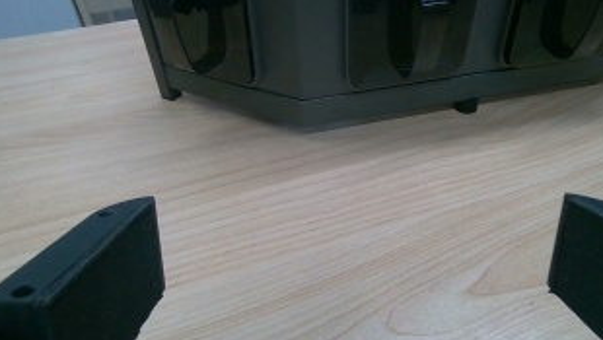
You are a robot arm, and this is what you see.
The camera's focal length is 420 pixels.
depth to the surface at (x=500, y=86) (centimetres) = 32
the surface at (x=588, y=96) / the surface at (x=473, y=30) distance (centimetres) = 12
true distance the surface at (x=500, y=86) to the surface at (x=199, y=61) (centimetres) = 22
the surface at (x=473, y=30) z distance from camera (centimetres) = 28
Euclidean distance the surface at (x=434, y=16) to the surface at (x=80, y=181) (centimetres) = 24
